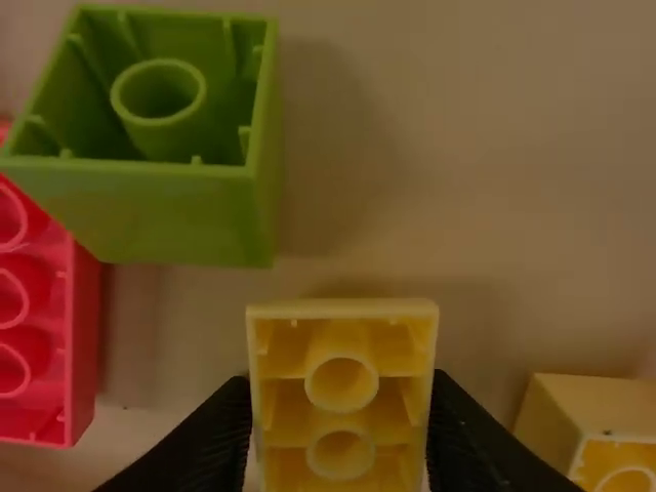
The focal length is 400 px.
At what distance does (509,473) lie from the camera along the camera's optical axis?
0.05m

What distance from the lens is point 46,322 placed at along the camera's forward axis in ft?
0.28

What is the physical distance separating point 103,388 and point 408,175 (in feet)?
0.29

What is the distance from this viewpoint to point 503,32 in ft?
0.25

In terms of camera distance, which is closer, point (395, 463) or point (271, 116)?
point (271, 116)

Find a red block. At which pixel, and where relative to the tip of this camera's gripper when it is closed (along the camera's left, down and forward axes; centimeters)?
(76,338), offset (5.3, -1.7, -1.5)

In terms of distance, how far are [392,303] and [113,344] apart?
0.07m

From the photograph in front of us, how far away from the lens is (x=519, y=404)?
0.10 meters

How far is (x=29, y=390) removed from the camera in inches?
3.43

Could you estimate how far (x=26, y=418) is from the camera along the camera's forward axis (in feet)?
0.29

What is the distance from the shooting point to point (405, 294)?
9.2 cm

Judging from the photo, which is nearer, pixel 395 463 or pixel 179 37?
pixel 179 37

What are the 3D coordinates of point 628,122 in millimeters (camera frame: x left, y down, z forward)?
(-61, -26, 82)

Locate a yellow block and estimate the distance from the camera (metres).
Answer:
(340,381), 0.080 metres

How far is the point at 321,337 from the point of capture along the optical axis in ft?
0.25

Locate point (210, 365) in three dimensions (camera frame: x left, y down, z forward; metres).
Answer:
(0.030, 0.028, 0.095)

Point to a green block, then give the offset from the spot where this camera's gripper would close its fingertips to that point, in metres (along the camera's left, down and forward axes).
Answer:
(186, 205), offset (0.022, -0.041, -0.038)

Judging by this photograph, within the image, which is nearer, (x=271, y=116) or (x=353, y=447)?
(x=271, y=116)
